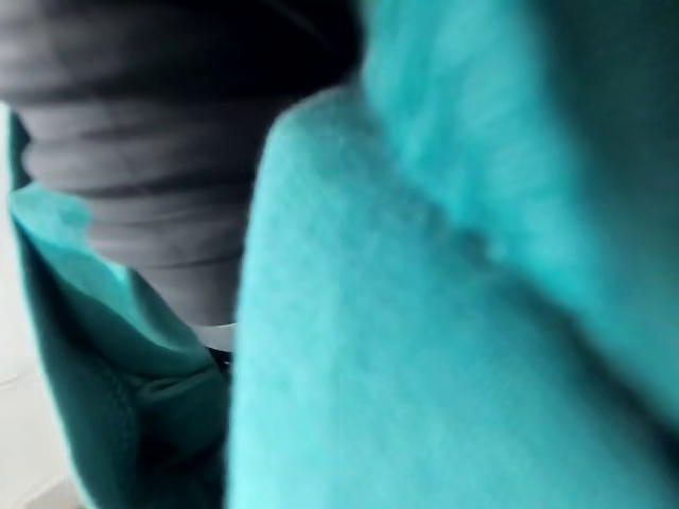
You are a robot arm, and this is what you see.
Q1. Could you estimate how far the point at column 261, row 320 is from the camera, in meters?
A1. 0.041 m

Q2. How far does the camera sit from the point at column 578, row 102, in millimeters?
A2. 26 mm

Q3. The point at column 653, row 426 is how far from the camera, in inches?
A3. 1.0 in

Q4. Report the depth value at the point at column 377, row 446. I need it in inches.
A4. 1.3 in

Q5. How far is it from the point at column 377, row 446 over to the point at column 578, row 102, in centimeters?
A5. 3.6 cm

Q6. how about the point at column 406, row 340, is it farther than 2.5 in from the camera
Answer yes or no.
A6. No

